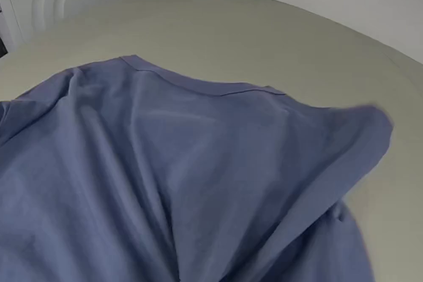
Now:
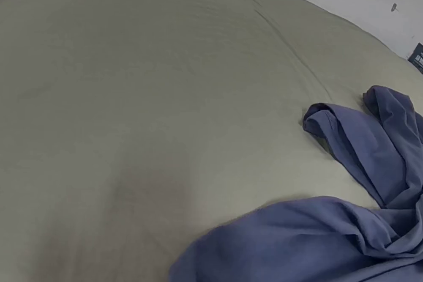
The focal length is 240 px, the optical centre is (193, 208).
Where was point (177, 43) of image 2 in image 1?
[402, 165]
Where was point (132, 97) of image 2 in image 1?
[400, 244]
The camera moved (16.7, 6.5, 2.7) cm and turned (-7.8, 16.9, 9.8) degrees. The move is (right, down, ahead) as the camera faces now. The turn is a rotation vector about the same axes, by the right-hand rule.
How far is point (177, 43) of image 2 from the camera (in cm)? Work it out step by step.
Same point in image 1: (402, 165)
Lens distortion: too large to triangulate
Estimated depth ≈ 21.5 cm
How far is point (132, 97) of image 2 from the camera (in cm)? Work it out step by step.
Same point in image 1: (400, 244)
Lens distortion: too large to triangulate
Estimated depth ≈ 16.6 cm
